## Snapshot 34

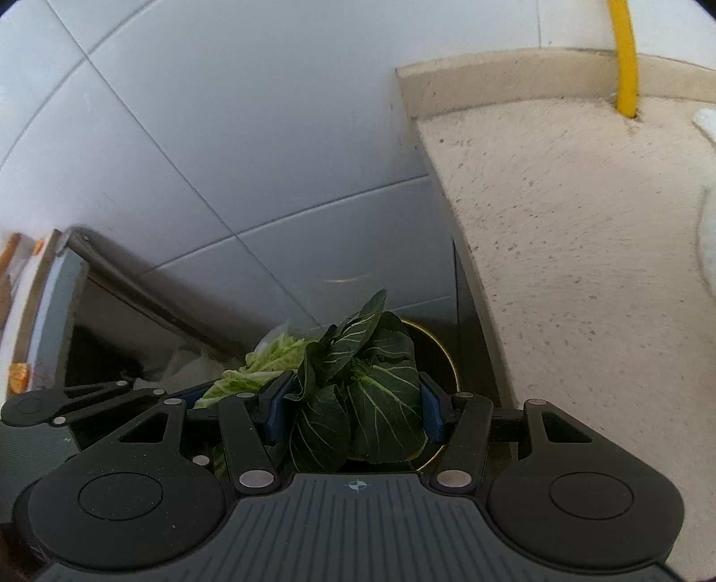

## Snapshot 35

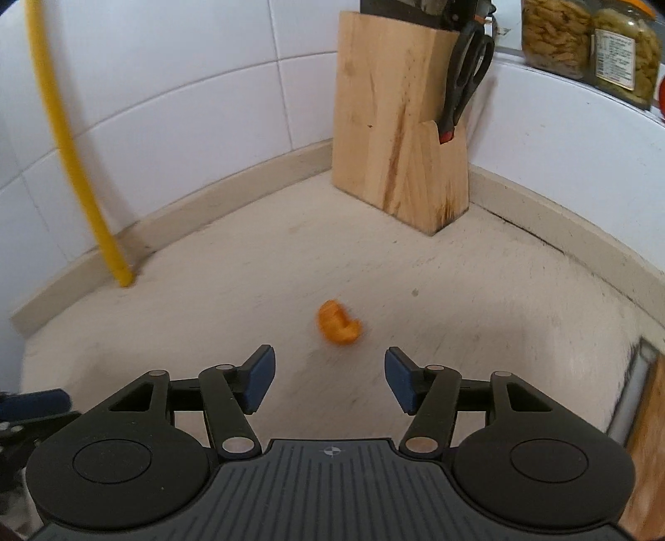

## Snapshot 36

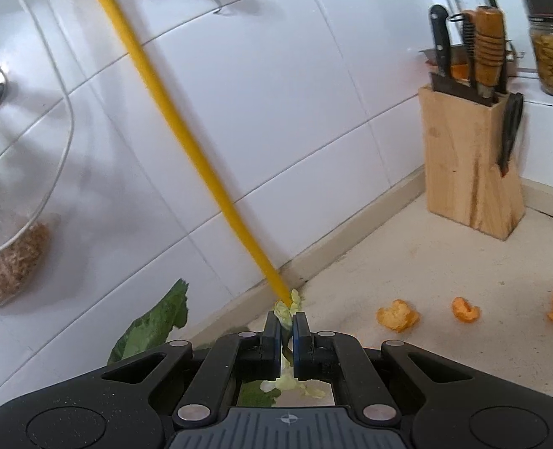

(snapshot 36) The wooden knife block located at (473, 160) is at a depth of 33 centimetres.
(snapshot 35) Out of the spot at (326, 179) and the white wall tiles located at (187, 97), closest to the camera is the white wall tiles located at (187, 97).
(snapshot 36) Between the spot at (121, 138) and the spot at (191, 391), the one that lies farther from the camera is the spot at (121, 138).
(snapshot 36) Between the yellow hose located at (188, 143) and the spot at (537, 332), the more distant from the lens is the yellow hose located at (188, 143).
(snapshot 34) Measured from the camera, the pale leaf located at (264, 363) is 17 centimetres away.
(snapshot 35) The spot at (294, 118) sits 36 centimetres from the camera.
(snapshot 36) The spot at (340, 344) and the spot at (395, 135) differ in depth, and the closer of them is the spot at (340, 344).
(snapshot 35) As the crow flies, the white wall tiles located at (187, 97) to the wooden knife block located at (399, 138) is 23 centimetres.
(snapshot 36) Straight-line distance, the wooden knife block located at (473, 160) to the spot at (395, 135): 17 centimetres.
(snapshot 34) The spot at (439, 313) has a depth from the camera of 53 centimetres.
